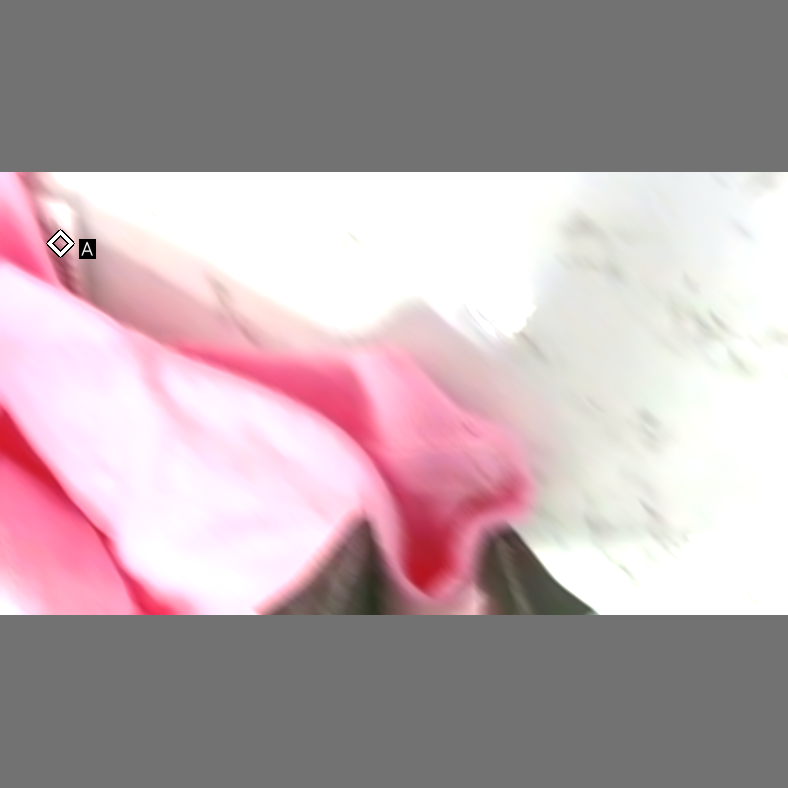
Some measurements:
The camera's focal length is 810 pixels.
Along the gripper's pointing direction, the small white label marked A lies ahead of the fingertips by 5.0 cm.
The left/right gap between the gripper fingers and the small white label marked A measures 7.3 cm to the left.
